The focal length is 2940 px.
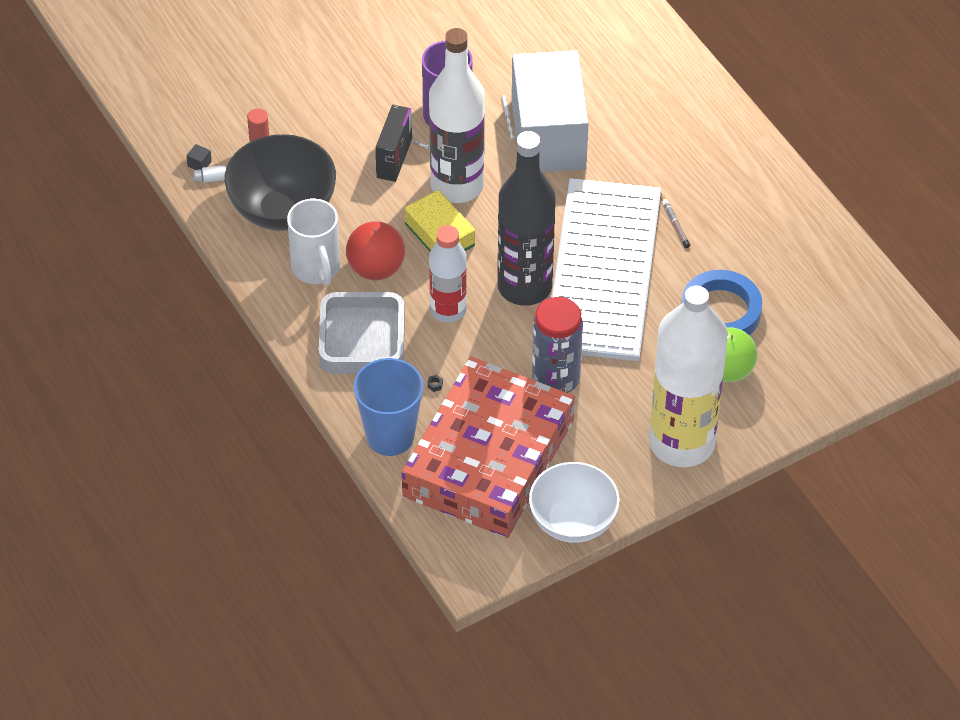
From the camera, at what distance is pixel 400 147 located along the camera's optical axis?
4136 mm

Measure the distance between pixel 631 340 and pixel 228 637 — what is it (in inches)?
40.09

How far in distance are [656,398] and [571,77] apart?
0.58 metres

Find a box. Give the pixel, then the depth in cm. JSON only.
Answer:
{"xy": [393, 143], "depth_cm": 411.3}

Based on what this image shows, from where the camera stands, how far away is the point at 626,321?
13.085 ft

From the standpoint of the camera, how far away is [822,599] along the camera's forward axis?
4691mm

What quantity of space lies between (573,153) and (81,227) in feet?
4.28

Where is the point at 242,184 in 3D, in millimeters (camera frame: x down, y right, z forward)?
(-246, -333, 4122)

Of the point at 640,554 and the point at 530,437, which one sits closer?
the point at 530,437

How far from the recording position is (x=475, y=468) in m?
3.79

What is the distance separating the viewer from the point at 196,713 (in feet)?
14.97

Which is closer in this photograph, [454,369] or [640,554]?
[454,369]

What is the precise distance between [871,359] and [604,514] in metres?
0.45

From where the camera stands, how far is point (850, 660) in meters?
4.62

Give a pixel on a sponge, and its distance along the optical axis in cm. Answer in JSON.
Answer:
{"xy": [435, 217], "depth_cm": 407.1}

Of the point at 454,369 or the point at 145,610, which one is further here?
the point at 145,610

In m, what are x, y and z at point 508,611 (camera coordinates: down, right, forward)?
(0.401, 0.045, 4.675)

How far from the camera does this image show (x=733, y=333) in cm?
391.4

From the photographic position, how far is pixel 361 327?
3998mm
